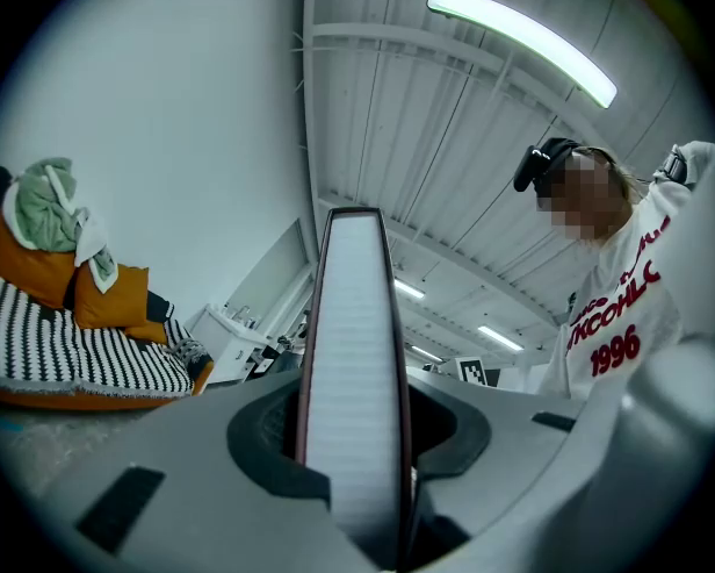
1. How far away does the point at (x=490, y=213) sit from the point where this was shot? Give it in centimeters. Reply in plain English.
The camera is 154 centimetres from the point at (x=490, y=213).
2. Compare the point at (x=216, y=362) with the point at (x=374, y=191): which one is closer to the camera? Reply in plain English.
Should be the point at (x=216, y=362).
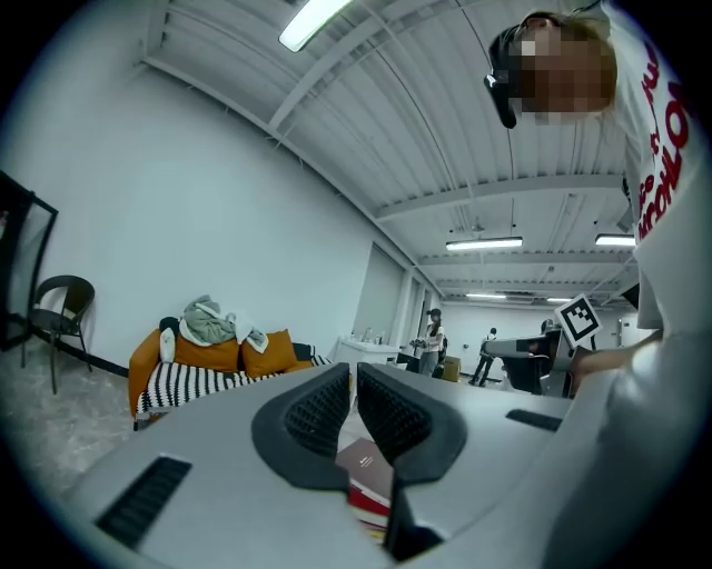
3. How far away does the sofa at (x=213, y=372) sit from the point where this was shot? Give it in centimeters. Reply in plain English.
The camera is 97 centimetres from the sofa at (x=213, y=372).
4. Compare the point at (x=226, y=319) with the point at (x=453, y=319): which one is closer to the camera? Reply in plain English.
Should be the point at (x=226, y=319).
